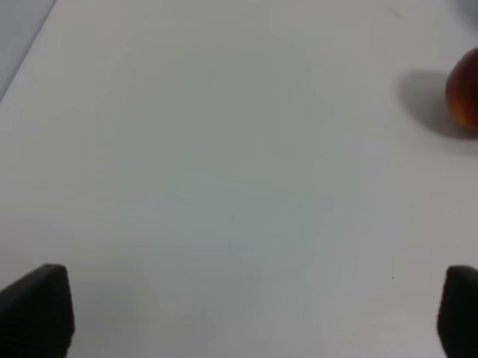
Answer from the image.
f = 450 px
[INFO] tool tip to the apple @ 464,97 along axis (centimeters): 28.6
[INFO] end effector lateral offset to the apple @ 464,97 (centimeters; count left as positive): -18.8
